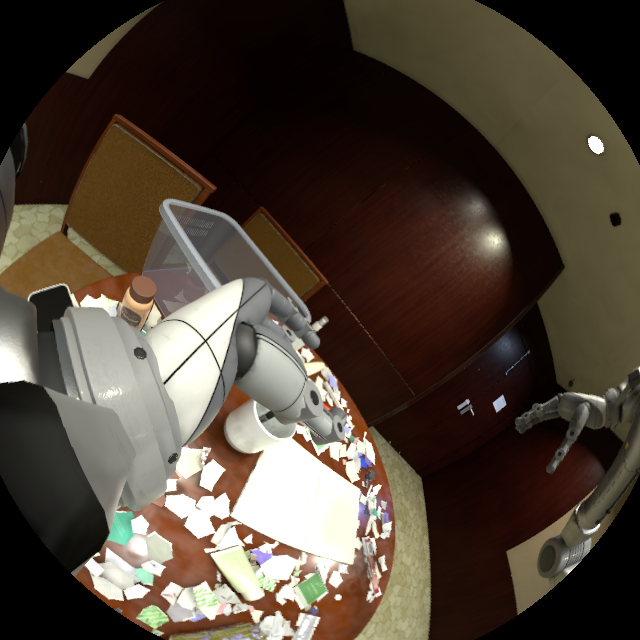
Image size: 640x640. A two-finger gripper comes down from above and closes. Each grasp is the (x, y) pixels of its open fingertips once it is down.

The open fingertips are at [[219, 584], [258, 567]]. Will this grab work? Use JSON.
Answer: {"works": true}

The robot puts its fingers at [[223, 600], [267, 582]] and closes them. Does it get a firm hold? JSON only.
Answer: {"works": true}

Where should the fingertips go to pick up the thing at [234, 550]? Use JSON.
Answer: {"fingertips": [[217, 580], [255, 564]]}

